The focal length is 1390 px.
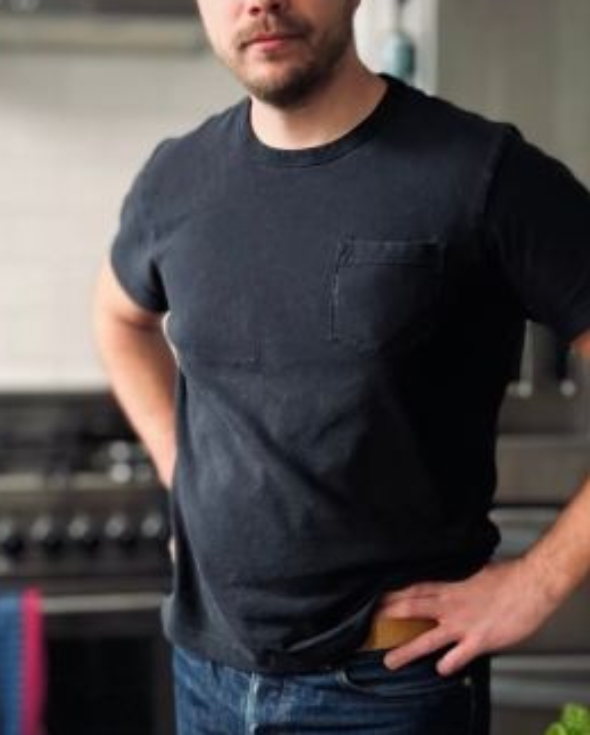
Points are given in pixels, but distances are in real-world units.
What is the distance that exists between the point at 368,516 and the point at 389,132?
0.43m

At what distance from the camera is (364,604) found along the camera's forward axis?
5.17 ft

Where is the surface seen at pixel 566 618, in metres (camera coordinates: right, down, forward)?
(0.53, 0.49, 2.69)

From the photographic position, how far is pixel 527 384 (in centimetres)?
269

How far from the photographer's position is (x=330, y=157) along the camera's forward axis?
1584mm

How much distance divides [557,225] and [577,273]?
6cm

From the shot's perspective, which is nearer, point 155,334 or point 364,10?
point 155,334

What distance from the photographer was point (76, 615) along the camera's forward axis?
8.69ft

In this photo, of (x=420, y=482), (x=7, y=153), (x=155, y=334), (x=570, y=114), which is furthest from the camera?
(x=7, y=153)

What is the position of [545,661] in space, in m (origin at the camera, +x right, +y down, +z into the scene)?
(0.49, 0.58, 2.69)

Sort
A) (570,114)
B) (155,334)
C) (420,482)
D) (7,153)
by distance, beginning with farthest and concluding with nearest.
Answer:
(7,153) > (570,114) > (155,334) > (420,482)

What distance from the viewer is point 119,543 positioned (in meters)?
2.66

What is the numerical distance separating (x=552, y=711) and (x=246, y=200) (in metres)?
1.45

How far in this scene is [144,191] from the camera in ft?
5.80

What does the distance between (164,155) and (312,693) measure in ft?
2.26

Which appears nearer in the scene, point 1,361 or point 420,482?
point 420,482

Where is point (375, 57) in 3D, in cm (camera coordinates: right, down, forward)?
(16, -60, 276)

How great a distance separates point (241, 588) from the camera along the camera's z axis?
162 cm

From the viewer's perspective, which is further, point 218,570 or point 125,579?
point 125,579

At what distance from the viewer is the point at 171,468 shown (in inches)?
78.3

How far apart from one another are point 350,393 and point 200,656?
0.40 meters

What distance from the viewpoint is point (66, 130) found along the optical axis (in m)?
3.34

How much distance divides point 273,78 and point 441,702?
737 mm
